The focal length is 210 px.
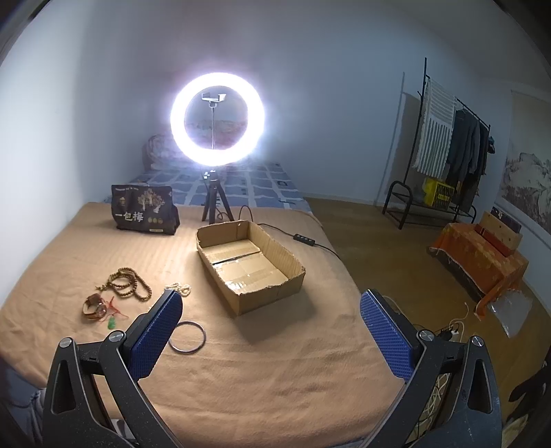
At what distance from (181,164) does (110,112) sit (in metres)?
0.614

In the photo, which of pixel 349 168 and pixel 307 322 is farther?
pixel 349 168

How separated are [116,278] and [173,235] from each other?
231 mm

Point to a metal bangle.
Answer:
[188,337]

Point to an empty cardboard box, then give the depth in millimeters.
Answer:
[249,264], 526 millimeters

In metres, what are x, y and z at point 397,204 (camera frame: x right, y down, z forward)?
(1.459, -0.286, 2.131)

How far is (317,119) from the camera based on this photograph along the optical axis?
1661 millimetres

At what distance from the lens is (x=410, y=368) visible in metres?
0.054

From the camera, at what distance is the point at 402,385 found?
256 millimetres

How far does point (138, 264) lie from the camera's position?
459 mm

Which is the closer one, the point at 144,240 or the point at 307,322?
the point at 307,322

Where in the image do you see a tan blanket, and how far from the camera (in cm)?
(276, 361), 30.9 cm

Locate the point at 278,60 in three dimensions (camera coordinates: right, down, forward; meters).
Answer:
(0.056, -1.400, 1.355)

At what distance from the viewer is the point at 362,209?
2.003m

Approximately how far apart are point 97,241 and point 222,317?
481 mm

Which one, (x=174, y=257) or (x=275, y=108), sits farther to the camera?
(x=275, y=108)

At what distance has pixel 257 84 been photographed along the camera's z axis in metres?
1.452

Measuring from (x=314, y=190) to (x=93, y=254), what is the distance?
1.864 m

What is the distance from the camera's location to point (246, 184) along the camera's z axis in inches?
44.89

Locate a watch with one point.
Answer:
(93,306)

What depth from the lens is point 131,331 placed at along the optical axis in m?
0.067
